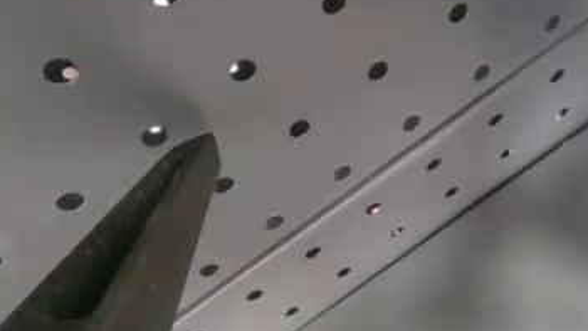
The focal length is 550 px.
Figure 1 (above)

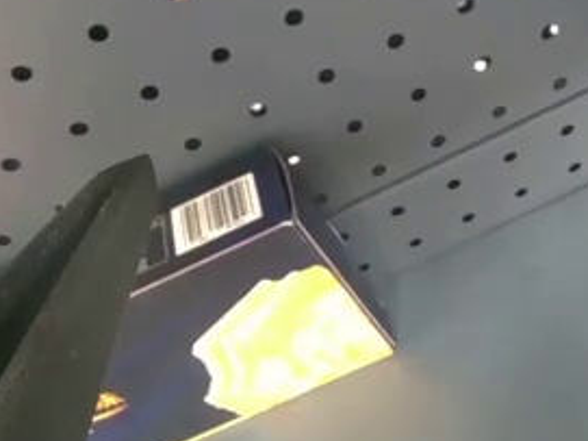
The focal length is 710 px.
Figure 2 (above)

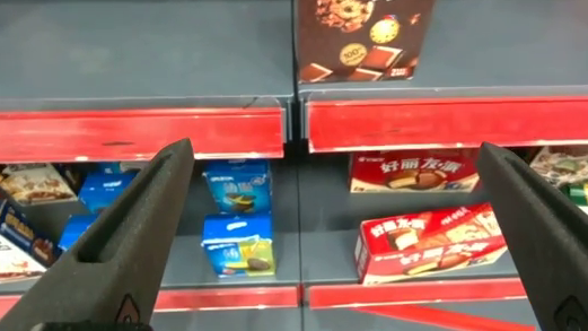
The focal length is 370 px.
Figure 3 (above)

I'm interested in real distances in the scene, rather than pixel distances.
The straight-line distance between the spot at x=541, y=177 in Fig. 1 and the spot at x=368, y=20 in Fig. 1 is 4 inches.
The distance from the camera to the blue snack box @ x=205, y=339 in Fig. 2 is 10 inches.
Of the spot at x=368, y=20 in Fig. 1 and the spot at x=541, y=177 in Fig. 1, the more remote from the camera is the spot at x=541, y=177 in Fig. 1.
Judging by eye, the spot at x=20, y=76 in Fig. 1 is 4 inches from the camera.
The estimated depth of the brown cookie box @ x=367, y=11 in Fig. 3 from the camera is 9 inches.
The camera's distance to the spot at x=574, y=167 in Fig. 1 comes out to 7 inches.
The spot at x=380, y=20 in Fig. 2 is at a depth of 8 inches.
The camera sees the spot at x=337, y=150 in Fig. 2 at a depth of 10 inches.
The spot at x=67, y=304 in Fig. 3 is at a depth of 3 inches.
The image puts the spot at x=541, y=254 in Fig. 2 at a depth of 11 inches.
